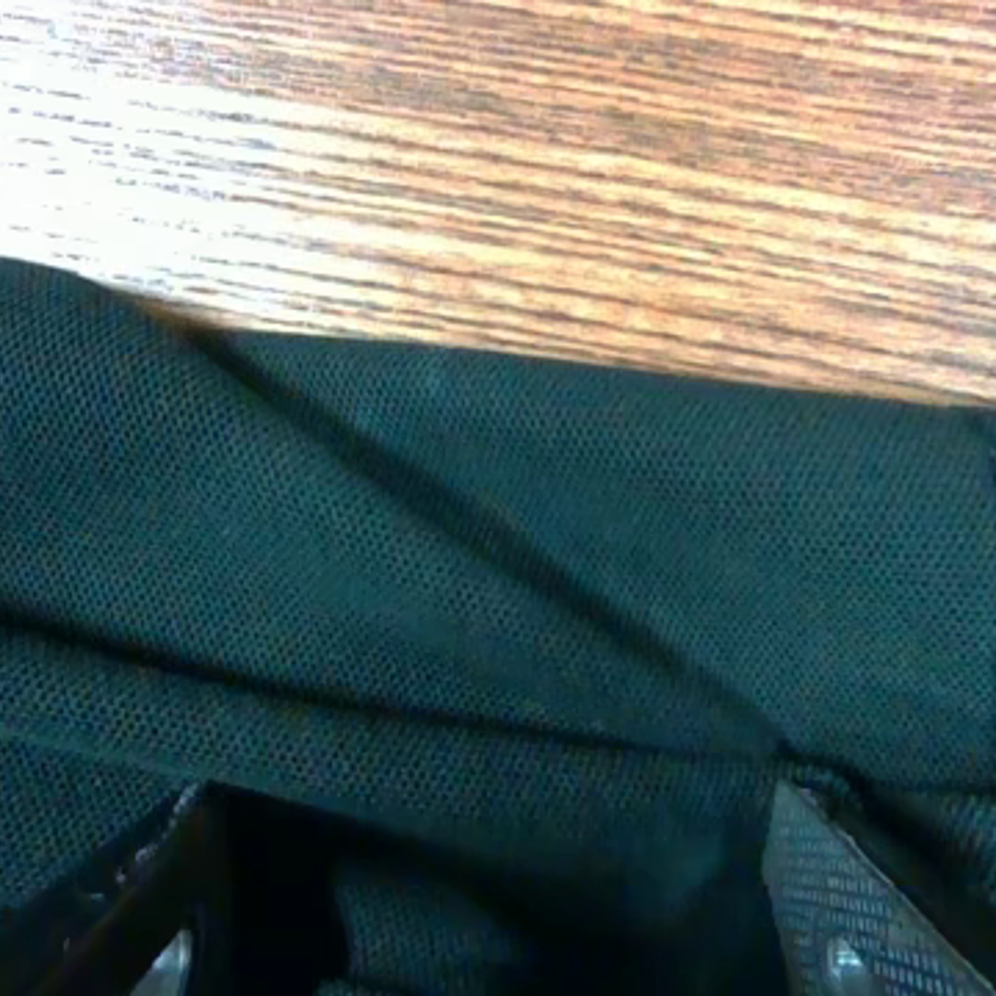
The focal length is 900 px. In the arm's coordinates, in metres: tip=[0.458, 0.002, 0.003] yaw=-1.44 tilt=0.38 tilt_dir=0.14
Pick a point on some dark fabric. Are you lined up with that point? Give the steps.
Dark fabric: pixel (468, 596)
Going straight down, the gripper lands at: (524, 806)
Gap right in the image ~ -0.006 m
Gap up in the image ~ 0.023 m
Image right, in the arm's axes = (cos(yaw), sin(yaw)) = (cos(-1.44), sin(-1.44)) = (0.130, -0.991)
Image up, in the arm's axes = (-sin(yaw), cos(yaw)) = (0.991, 0.130)
Move = gap right * image right + gap up * image up = -0.006 * (0.130, -0.991) + 0.023 * (0.991, 0.130) = (0.022, 0.009) m
Target = tip + move = (0.458, 0.002) + (0.022, 0.009) = (0.480, 0.011) m
Distance to move = sqrt(0.022**2 + 0.009**2) = 0.024 m
Lined up (within 0.02 m)? 0.024 >= 0.02, so no
